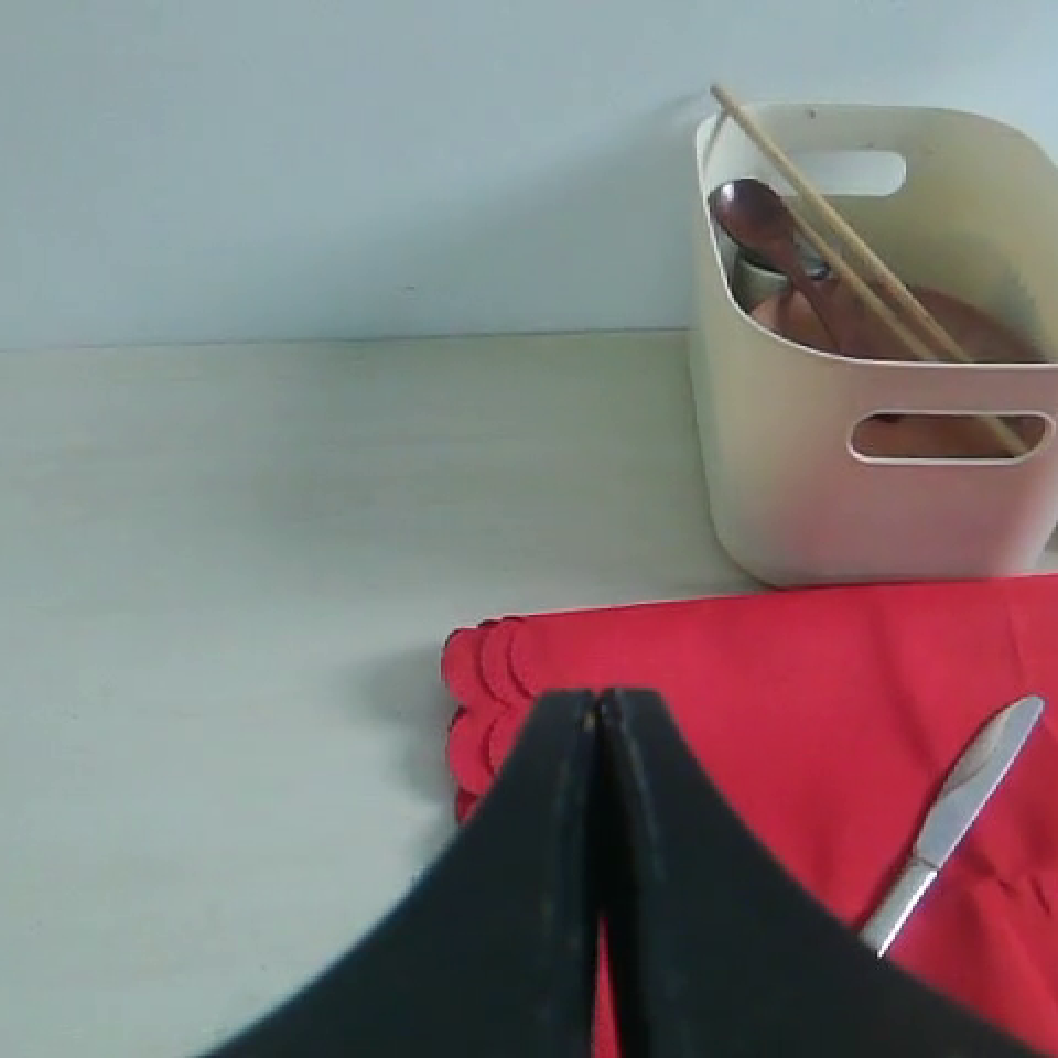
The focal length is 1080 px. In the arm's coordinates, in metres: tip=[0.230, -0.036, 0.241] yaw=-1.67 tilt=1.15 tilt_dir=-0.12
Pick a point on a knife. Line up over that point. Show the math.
Knife: at (995, 748)
Going straight down, the gripper lands: below the image
Error right in the image ≈ 0.174 m
Error up in the image ≈ 0.172 m
Image right, in the arm's axes = (cos(yaw), sin(yaw)) = (cos(-1.67), sin(-1.67)) = (-0.099, -0.995)
Image up, in the arm's axes = (-sin(yaw), cos(yaw)) = (0.995, -0.099)
Move = error right × image right + error up × image up = 0.174 × (-0.099, -0.995) + 0.172 × (0.995, -0.099) = (0.154, -0.190) m
Target = tip + move = (0.230, -0.036) + (0.154, -0.190) = (0.384, -0.226) m
Distance to move = √(0.154² + (-0.190)²) = 0.245 m
Lined up to begin with (within 0.02 m)? 0.245 ≥ 0.02, so no
